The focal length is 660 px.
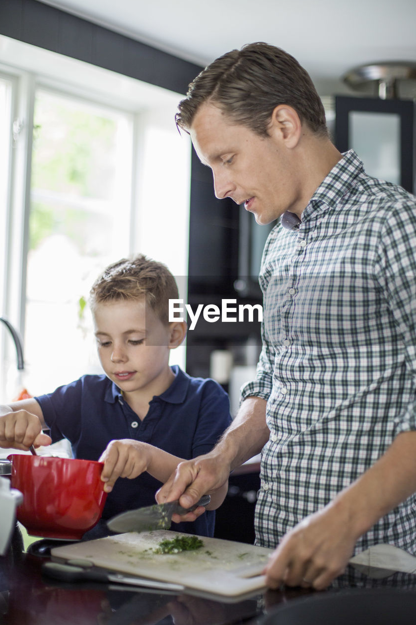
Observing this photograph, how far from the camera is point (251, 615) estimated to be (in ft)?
2.36

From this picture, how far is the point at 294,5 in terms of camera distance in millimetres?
2652

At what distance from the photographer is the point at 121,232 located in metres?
3.51

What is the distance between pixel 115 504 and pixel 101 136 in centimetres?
250

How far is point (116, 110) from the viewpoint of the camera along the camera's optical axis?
3.41 meters

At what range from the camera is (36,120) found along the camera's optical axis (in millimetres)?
3030

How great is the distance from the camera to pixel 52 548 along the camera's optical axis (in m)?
0.94

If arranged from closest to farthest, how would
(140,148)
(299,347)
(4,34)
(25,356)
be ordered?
(299,347) < (4,34) < (25,356) < (140,148)

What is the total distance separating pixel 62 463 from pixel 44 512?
77mm

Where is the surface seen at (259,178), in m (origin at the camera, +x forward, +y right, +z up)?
(1.17, 0.09, 0.24)

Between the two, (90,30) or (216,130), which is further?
(90,30)

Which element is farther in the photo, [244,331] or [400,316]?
[244,331]

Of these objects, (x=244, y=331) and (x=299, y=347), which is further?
(x=244, y=331)

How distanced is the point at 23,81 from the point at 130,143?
28.6 inches

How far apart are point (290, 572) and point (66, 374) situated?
93.1 inches

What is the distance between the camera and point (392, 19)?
2.81 metres

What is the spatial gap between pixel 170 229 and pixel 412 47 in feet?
4.77

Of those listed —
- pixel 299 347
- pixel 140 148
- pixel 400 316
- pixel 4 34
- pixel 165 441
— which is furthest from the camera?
pixel 140 148

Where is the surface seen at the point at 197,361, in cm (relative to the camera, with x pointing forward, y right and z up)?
(343, -6, -25)

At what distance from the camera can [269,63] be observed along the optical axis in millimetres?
1157

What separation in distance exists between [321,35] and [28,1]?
1.26 metres

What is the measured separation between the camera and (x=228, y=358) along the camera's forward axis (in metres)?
3.50

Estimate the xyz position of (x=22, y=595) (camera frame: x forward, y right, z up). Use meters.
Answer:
(0.77, -0.22, -0.33)
